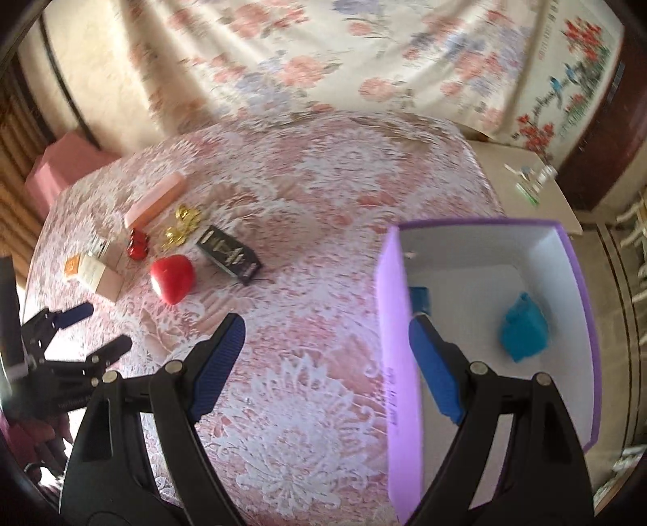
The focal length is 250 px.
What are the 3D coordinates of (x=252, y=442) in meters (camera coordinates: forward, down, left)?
(0.221, 0.207, 0.084)

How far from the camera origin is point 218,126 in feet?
1.702

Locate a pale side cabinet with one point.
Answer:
(507, 196)

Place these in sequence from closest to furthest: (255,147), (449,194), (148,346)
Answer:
1. (148,346)
2. (449,194)
3. (255,147)

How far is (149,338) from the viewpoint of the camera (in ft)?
0.873

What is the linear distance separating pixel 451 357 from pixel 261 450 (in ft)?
0.840

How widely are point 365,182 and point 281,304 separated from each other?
0.773ft

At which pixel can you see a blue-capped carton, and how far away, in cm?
(419, 300), 24.8 cm

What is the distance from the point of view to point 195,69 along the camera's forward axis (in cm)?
48.0

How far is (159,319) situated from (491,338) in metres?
0.433

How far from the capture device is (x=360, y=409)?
251mm

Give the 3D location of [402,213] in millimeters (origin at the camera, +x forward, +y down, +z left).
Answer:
(349, -69, -112)

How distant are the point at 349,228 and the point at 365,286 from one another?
90 millimetres

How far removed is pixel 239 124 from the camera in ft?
1.714

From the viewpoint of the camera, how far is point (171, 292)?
266 mm

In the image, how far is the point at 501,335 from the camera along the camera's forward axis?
24.5 centimetres

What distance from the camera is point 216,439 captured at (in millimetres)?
216

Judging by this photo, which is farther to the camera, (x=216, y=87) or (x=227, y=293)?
(x=216, y=87)

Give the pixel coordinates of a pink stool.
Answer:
(65, 162)

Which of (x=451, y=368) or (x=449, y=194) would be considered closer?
(x=451, y=368)
